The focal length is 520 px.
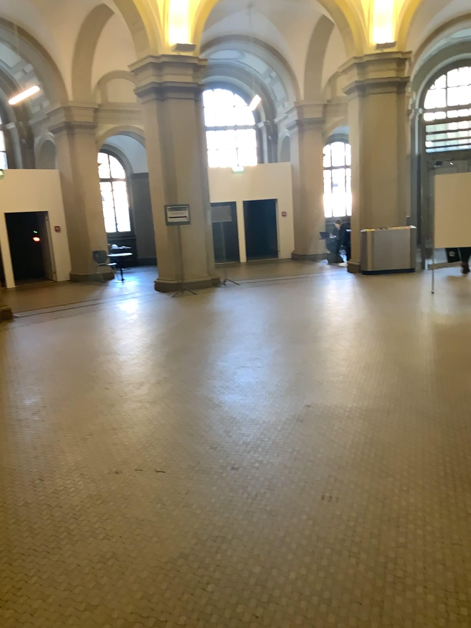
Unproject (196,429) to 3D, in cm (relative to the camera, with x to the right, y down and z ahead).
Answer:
(-28, 89, 379)

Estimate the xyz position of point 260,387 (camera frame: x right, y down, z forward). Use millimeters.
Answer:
(225, 709, 4586)

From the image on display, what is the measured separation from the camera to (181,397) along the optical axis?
4.47 meters

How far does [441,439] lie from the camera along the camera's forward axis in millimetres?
3367

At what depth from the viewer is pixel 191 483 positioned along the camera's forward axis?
9.90ft

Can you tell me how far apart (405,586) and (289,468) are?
1093mm

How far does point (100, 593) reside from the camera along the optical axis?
2172 mm

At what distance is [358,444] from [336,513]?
31.9 inches

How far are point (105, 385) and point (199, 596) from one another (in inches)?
117

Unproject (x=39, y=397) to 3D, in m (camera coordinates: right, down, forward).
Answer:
(-1.73, 0.80, 4.62)

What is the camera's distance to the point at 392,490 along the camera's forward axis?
282 centimetres

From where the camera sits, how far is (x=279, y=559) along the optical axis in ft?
7.62

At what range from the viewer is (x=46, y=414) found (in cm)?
422

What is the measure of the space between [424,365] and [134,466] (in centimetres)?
287

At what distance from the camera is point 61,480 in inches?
123

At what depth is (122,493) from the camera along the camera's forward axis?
2.94 meters

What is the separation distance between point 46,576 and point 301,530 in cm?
118
